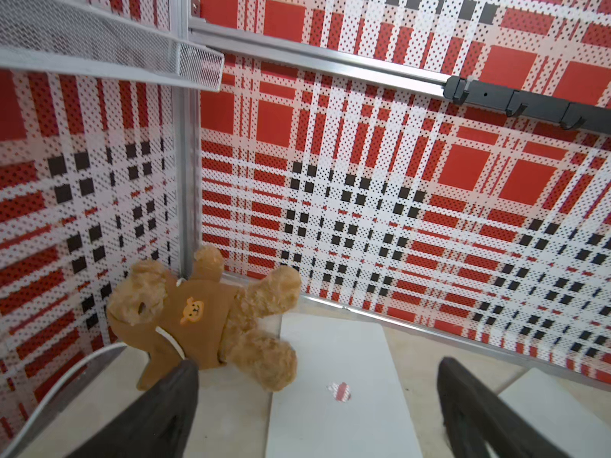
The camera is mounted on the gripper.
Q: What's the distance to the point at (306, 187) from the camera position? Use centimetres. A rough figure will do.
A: Approx. 53 cm
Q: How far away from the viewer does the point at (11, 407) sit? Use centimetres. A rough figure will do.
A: Approx. 33 cm
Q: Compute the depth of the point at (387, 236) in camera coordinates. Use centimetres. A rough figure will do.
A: Approx. 55 cm
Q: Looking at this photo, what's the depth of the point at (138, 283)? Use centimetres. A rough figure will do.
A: Approx. 40 cm
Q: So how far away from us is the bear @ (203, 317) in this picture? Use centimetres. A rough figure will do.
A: Approx. 40 cm
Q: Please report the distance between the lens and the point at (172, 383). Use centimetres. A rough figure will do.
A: Approx. 8 cm
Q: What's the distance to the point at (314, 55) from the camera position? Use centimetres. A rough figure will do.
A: Approx. 41 cm
